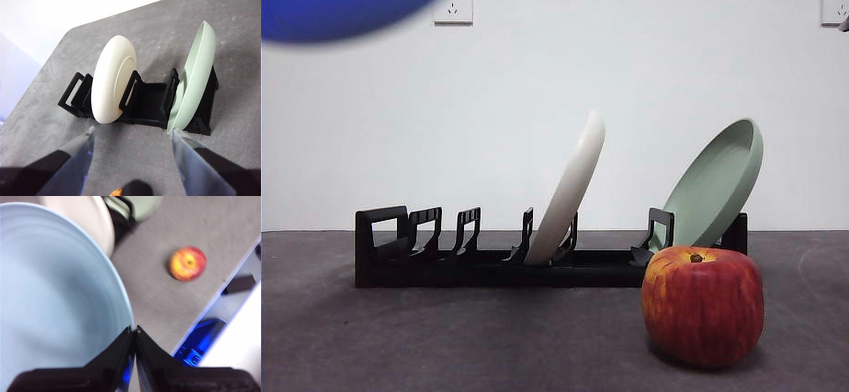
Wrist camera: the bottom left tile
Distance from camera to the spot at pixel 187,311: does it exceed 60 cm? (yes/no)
no

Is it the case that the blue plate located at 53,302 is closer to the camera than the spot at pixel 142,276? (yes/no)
yes

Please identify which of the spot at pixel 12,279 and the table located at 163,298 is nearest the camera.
the spot at pixel 12,279

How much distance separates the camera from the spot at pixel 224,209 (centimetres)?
45.9 cm

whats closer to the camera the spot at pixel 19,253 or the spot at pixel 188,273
the spot at pixel 19,253

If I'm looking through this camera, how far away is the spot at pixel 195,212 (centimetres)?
46.8 cm

